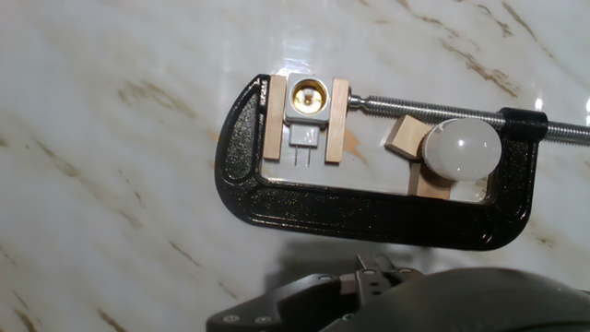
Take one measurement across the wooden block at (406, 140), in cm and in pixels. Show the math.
Real size ≈ 3.4 cm
Edge pixels: (400, 154), (418, 119)
Apparent size = √((418 − 400)² + (154 − 119)²) = 39 px
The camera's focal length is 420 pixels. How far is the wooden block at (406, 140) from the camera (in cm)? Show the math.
Depth = focal length × real size ÷ apparent size = 420 × 3.4 ÷ 39 = 36.6 cm
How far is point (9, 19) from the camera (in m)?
0.387
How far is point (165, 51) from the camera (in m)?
0.392
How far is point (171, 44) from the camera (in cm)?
39.2
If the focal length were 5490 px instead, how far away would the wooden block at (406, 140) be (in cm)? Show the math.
Depth = focal length × real size ÷ apparent size = 5490 × 3.4 ÷ 39 = 478.6 cm
